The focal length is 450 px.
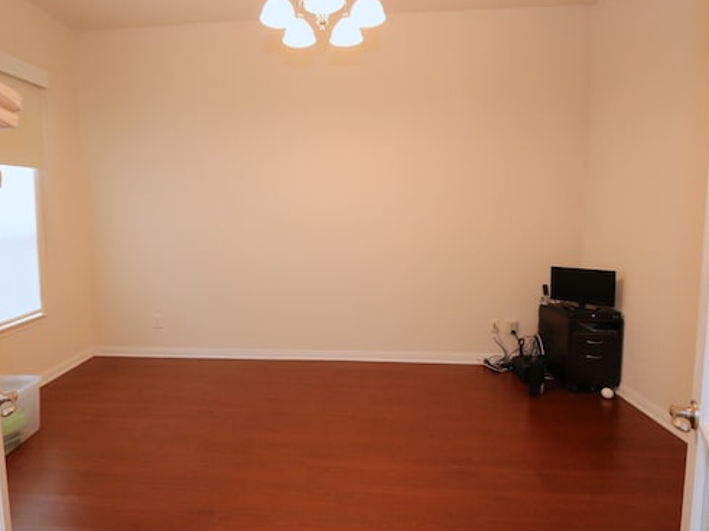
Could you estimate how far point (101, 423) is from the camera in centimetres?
267

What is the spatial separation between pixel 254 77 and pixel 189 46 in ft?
1.92

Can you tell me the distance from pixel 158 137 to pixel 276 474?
2.83m

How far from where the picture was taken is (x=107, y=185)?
3.70 meters

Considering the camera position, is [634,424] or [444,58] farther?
[444,58]

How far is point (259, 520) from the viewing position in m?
1.89

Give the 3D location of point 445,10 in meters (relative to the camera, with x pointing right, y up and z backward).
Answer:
(0.68, 1.94, -3.45)

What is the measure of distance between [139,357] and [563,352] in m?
3.40

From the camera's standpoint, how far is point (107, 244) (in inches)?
148

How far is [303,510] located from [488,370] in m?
2.14

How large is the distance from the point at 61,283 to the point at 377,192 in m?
2.64

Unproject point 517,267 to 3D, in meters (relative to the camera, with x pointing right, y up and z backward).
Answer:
(1.29, -0.01, -3.69)

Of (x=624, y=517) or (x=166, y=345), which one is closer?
(x=624, y=517)

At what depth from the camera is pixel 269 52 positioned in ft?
11.6

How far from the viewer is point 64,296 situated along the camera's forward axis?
348 cm

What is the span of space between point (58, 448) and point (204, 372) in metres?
1.22

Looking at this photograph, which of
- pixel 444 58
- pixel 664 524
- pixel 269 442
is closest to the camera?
pixel 664 524

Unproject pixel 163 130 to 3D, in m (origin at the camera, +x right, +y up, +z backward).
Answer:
(-1.59, 1.12, -3.62)

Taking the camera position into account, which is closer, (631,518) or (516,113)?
(631,518)

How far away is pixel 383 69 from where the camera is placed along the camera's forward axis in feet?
11.6

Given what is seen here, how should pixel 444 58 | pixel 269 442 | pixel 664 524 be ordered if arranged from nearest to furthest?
pixel 664 524 → pixel 269 442 → pixel 444 58

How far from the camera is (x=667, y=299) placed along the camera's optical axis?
2.78 meters

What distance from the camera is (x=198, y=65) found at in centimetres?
355
